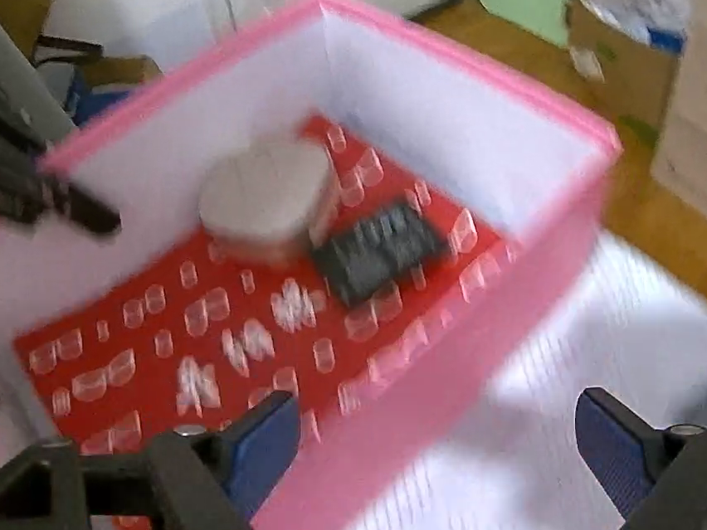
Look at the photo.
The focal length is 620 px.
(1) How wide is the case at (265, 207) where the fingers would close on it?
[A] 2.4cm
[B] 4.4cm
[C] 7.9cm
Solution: [C] 7.9cm
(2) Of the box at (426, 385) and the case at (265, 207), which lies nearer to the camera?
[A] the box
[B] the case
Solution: [A] the box
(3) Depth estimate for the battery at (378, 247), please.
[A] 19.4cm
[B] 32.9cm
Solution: [B] 32.9cm
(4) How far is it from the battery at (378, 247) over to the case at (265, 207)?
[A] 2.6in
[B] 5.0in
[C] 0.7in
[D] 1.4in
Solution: [A] 2.6in
